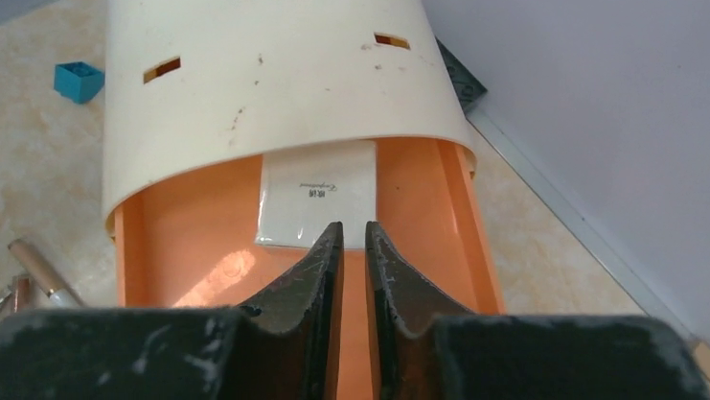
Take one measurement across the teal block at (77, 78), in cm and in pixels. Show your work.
Actual size ≈ 4.1 cm
Endpoints: (68, 98), (85, 63)
Apparent size = √((85 - 68)² + (98 - 63)²) = 39 px
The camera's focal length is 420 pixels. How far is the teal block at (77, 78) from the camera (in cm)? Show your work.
Depth = focal length × actual size / apparent size = 420 × 4.1 / 39 = 44.2 cm
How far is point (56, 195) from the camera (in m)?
0.405
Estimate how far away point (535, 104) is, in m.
0.441
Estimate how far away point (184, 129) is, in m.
0.181
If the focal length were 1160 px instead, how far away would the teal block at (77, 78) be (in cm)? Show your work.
Depth = focal length × actual size / apparent size = 1160 × 4.1 / 39 = 121.9 cm
